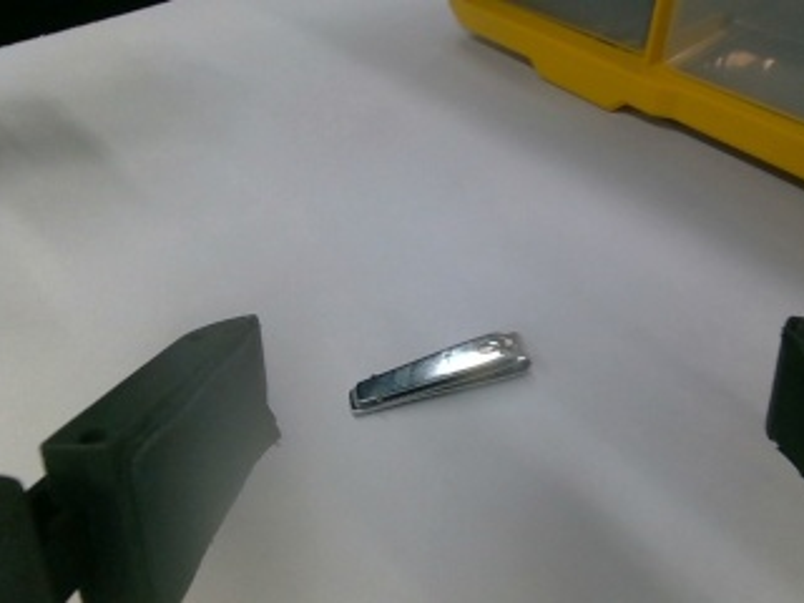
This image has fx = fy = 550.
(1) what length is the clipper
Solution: 2.2in
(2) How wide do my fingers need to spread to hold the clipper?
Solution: 0.5in
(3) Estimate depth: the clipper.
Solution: 6.8in
